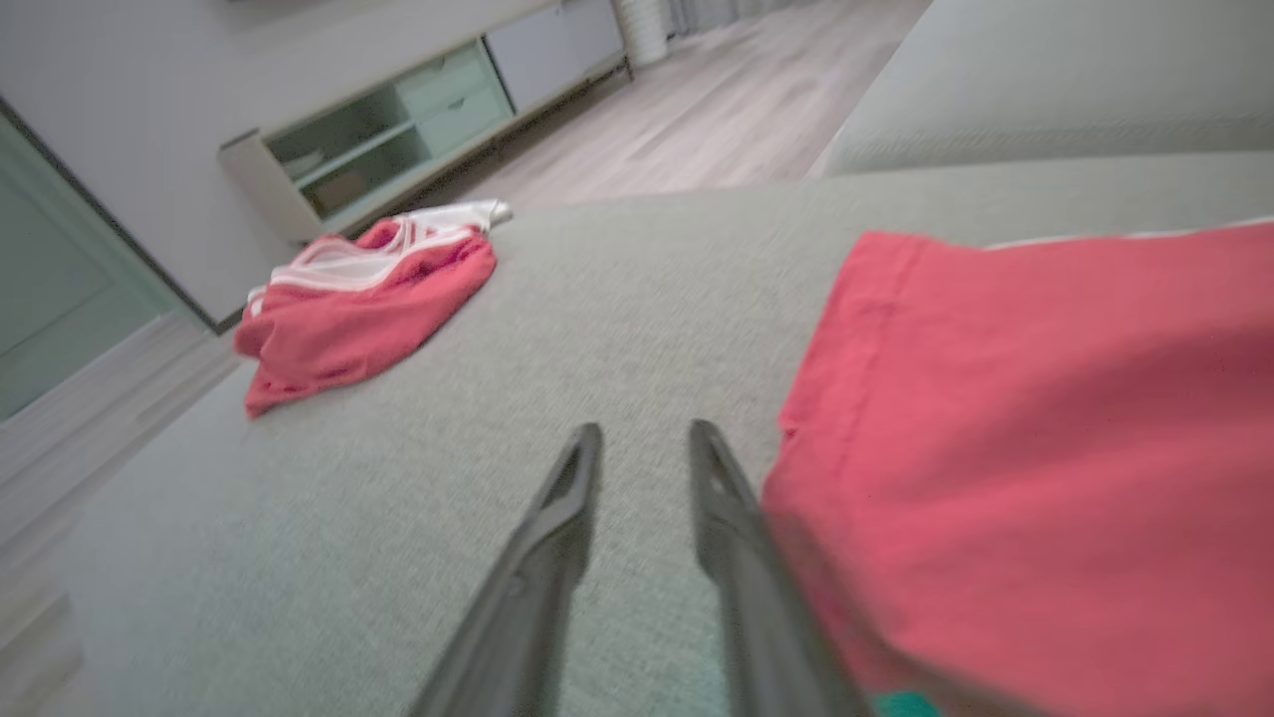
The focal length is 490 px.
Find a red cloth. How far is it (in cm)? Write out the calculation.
Position in the image: (324, 337)
Edges: (246, 355), (492, 269)
Span in pixels = sqrt((492 - 246)**2 + (355 - 269)**2) = 261 px
Actual span ~ 17.1 cm
Depth = focal length * actual span / span in pixels = 490 * 17.1 / 261 = 32.1 cm
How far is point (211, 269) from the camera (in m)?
1.750
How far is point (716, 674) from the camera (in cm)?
12.5
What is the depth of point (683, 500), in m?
0.163
